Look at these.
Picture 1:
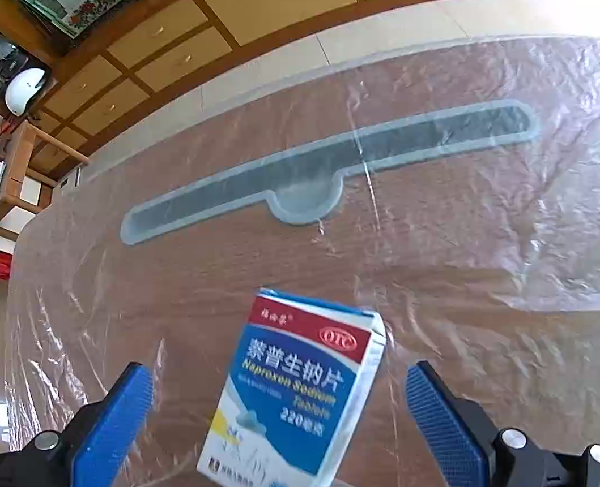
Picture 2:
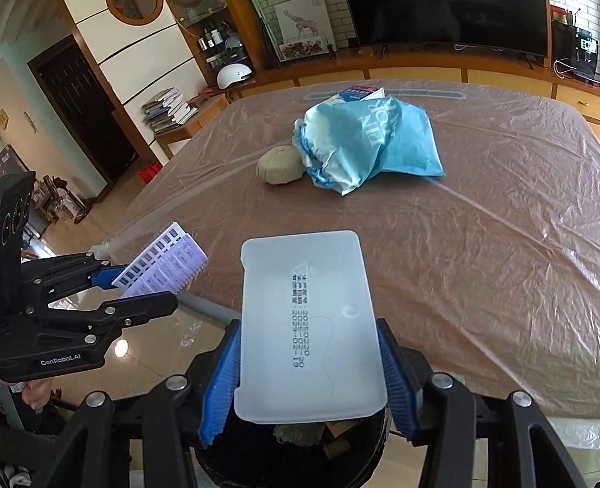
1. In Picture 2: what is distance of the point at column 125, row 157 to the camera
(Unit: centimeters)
290.9
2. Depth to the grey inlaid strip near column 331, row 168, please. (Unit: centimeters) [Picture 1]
19.4
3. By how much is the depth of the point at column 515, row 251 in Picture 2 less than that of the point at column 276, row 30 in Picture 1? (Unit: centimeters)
112.7
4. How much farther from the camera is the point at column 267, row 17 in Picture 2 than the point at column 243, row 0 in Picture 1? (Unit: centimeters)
56.6
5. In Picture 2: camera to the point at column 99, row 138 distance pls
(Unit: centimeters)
261.6
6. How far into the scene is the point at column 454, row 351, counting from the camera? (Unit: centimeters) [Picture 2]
14.7
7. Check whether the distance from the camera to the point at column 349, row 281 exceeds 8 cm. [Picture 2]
yes
